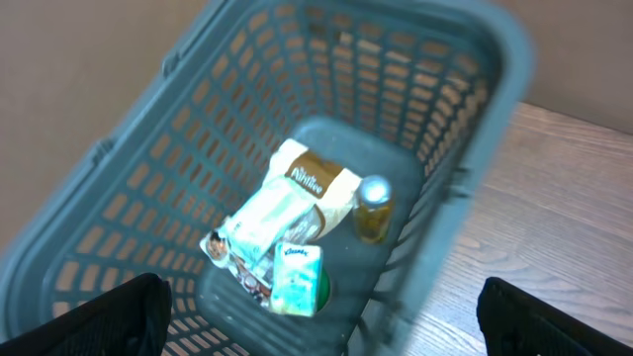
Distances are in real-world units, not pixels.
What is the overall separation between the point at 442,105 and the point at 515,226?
9.22 inches

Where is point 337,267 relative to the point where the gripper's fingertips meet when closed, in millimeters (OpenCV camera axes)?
(30, 92, 361)

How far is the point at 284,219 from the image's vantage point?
17.01 inches

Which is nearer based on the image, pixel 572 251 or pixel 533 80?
pixel 572 251

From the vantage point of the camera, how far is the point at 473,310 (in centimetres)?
43.4

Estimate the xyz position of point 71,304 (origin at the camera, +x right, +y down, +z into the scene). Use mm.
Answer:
(-235, 120, 304)

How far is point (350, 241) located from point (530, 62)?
1.016 feet

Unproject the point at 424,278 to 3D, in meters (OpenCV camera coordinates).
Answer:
(0.068, 0.063, 0.203)

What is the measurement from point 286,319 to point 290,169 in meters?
0.21

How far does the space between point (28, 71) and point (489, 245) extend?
1.962 feet

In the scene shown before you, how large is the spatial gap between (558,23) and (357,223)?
1.208 feet

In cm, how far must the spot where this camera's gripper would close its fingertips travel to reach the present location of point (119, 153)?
27.7

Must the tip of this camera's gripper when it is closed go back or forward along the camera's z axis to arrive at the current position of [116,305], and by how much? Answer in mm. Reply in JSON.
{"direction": "back", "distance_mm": 21}

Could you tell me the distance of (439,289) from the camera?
0.45 m

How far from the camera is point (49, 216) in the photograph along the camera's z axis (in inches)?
10.45

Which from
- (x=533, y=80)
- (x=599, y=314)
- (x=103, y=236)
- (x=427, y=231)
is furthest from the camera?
(x=533, y=80)

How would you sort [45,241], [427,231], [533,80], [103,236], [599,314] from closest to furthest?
[427,231], [45,241], [103,236], [599,314], [533,80]

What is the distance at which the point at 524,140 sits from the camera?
510 mm

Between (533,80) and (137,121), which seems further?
(533,80)

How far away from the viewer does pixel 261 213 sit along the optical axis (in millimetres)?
442

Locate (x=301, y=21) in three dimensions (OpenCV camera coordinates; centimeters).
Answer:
(-1.9, -18.6, 37.8)

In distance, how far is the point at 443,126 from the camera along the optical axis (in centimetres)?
38.0

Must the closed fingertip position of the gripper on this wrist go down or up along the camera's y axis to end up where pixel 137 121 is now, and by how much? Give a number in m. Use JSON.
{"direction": "up", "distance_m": 0.088}

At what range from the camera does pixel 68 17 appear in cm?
33.9

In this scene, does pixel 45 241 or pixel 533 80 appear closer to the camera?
pixel 45 241

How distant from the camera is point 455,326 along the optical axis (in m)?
0.43

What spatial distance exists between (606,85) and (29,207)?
0.77 meters
